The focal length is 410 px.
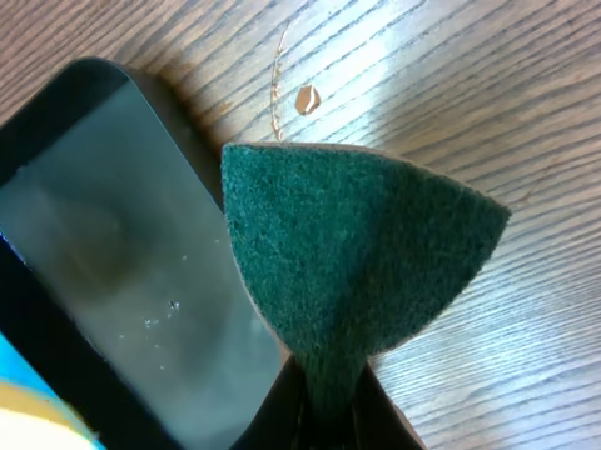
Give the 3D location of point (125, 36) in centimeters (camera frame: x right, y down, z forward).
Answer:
(-9.5, -10.3, 22.7)

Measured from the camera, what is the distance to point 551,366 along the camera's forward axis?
9.26 inches

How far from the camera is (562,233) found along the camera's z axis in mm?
207

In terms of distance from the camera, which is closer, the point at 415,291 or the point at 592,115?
the point at 415,291

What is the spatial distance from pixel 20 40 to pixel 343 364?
0.27 m

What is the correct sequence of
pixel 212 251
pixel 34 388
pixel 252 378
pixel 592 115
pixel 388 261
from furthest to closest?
pixel 34 388
pixel 252 378
pixel 212 251
pixel 592 115
pixel 388 261

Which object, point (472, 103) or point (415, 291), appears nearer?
point (415, 291)

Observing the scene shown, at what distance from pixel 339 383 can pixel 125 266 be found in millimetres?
242

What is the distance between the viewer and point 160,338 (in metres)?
0.29

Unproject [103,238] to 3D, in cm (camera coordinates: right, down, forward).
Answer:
(-12.9, 0.9, 27.4)

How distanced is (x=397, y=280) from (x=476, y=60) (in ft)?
0.54

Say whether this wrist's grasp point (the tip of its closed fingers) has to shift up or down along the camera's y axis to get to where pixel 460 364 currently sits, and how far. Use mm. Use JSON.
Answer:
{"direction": "down", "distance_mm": 54}

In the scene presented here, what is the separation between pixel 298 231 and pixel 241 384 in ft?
0.82

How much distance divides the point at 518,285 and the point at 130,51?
254 millimetres

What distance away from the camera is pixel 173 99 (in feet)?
0.74

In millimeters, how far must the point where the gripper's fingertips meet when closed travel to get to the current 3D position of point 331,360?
27

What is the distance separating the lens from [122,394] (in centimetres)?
31.2

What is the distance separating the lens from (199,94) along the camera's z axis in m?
0.23

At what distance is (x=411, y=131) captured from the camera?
8.19 inches

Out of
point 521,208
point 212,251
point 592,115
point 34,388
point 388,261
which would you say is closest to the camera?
point 388,261

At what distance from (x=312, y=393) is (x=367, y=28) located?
7.08 inches

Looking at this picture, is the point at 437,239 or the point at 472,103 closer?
the point at 437,239

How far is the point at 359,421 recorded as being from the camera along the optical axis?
0.06 meters

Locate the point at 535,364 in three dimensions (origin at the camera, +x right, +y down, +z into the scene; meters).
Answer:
(0.143, 0.085, 0.237)

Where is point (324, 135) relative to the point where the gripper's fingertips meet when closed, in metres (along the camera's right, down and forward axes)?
(0.008, -0.083, 0.124)

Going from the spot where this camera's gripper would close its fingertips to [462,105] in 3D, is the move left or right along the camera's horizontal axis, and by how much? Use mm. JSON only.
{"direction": "right", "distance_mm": 75}

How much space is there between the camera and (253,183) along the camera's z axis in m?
0.07
